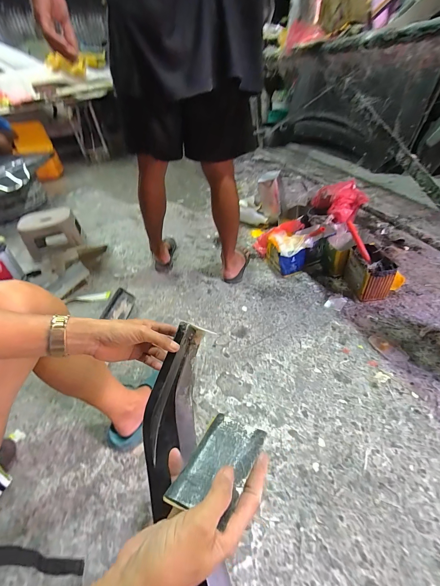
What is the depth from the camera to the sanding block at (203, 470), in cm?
28.4
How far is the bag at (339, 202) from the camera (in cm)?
121.4
